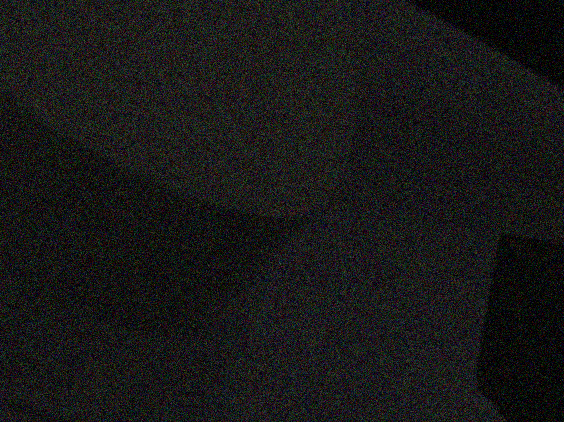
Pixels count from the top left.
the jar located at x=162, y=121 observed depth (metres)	0.13
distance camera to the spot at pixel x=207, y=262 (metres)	0.13
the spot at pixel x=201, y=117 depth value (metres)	0.14
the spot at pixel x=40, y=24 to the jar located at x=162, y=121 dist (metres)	0.03
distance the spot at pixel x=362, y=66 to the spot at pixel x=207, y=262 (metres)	0.27
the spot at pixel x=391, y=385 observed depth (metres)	0.27
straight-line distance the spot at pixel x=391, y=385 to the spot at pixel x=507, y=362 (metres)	0.17
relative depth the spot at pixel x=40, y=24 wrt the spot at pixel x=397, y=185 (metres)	-0.21
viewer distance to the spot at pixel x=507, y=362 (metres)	0.10
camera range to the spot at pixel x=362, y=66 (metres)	0.38
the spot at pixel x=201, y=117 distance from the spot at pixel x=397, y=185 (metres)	0.21
